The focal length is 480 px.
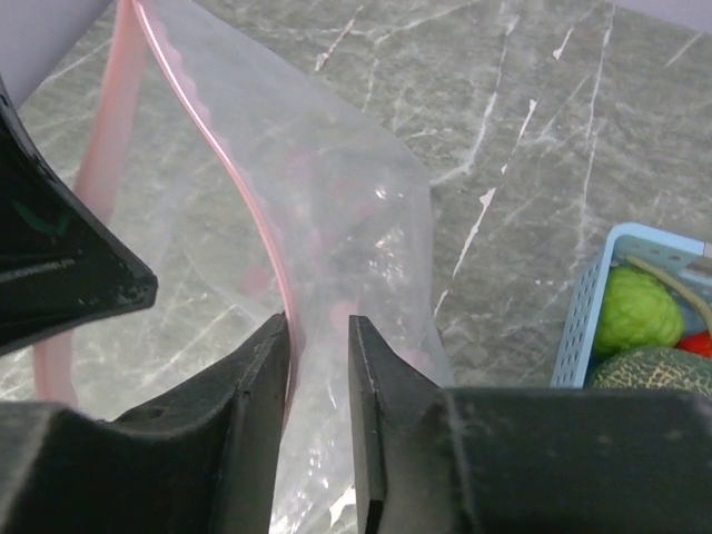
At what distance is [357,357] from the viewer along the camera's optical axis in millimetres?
112

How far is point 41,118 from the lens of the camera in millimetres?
514

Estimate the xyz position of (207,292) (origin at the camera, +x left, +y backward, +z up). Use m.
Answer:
(0.137, -0.441, -0.023)

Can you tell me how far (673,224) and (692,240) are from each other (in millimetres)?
109

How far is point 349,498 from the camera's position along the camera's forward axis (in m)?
0.379

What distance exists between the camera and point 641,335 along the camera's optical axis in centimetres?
35.3

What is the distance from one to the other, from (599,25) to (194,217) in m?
0.479

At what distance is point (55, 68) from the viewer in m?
0.538

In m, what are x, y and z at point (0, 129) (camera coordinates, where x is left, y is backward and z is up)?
(0.087, -0.114, 0.034)

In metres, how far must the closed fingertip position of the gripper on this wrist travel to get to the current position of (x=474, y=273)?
0.314

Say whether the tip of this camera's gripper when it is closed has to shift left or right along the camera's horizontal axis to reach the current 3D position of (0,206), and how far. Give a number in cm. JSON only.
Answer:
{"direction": "left", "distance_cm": 8.4}

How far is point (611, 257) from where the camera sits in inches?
13.86

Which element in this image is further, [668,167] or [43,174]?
[668,167]

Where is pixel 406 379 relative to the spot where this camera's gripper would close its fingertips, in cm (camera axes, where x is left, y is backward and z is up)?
(-2.1, 5.7, -0.3)

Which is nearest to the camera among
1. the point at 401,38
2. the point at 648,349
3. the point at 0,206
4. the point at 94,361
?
the point at 0,206

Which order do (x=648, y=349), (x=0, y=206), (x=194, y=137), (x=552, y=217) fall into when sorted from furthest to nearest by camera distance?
(x=194, y=137) > (x=552, y=217) > (x=648, y=349) > (x=0, y=206)

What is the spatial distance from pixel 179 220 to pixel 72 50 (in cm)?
27.1

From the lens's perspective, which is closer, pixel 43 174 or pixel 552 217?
pixel 43 174

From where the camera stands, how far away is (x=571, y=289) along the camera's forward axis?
432 millimetres

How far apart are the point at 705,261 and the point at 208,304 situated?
39.8cm

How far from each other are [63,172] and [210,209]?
0.169 metres

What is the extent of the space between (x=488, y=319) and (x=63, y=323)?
345 millimetres

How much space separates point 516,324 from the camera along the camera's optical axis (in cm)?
42.3

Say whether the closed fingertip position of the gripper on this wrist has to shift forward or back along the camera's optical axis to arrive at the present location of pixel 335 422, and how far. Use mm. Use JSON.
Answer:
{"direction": "forward", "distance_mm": 242}

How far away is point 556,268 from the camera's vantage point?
0.438m

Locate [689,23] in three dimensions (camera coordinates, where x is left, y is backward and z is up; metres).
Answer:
(-0.356, -0.524, 0.260)

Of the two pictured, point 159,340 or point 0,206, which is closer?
point 0,206
